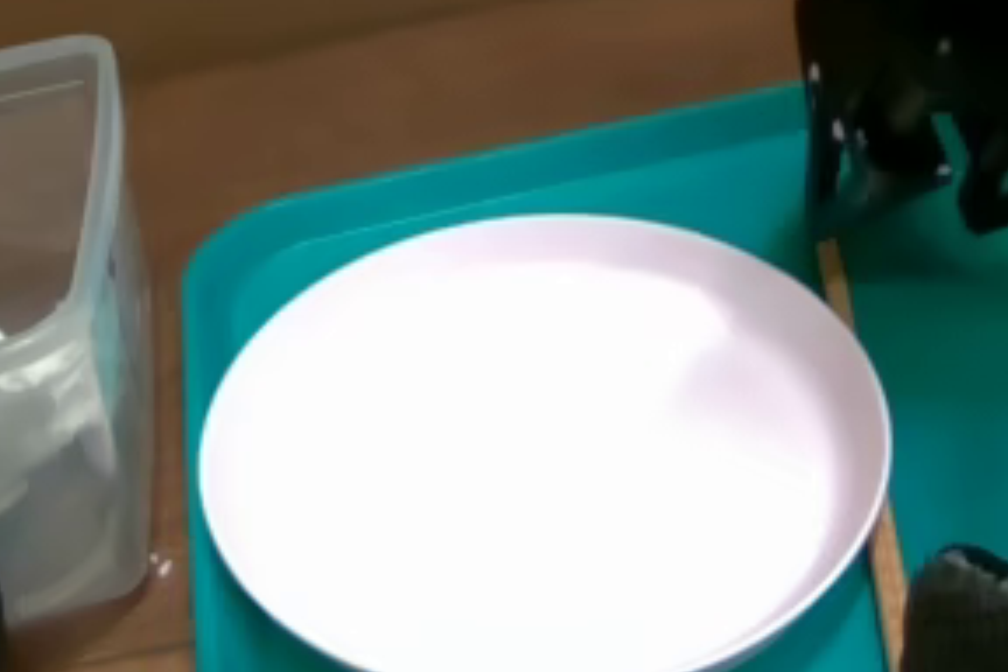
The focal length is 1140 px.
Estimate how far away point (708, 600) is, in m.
0.273
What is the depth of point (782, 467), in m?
0.303
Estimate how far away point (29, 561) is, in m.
0.288
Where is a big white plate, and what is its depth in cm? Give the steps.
Position in the image: (547, 442)
Endpoints: (201, 465), (887, 465)
Size in the image = 887 - 201 = 686 px
True size: about 18.0 cm
Distance from the camera = focal length * true size / size in the image = 1140 * 18.0 / 686 = 29.9 cm
